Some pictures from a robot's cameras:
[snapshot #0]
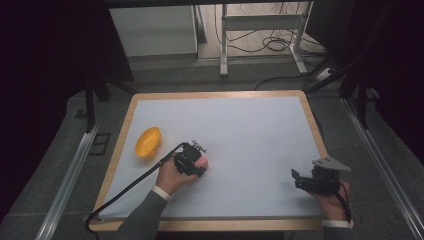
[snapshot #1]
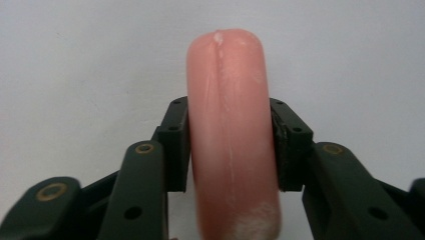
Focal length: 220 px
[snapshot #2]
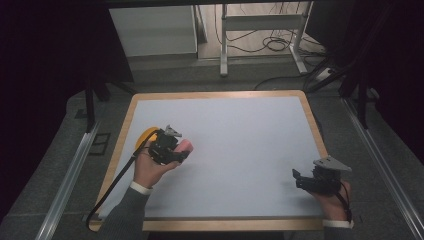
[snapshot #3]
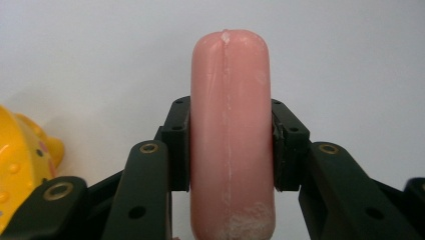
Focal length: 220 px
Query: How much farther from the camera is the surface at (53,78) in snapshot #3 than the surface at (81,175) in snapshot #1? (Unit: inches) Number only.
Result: 3.8
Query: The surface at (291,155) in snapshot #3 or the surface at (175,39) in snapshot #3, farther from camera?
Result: surface at (175,39) in snapshot #3
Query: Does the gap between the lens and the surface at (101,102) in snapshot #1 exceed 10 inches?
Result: Nope.
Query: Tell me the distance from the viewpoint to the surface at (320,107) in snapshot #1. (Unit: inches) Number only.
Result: 5.1
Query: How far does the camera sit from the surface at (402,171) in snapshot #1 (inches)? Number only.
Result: 5.0
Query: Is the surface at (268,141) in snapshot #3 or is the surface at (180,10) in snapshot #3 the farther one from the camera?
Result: surface at (180,10) in snapshot #3
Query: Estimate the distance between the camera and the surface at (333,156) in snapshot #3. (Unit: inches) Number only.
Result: 2.8
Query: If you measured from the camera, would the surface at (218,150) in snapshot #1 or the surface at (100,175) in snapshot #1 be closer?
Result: surface at (218,150) in snapshot #1
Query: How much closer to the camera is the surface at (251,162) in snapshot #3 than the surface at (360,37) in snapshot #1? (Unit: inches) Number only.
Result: 2.3
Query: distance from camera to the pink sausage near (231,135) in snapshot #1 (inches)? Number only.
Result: 3.0
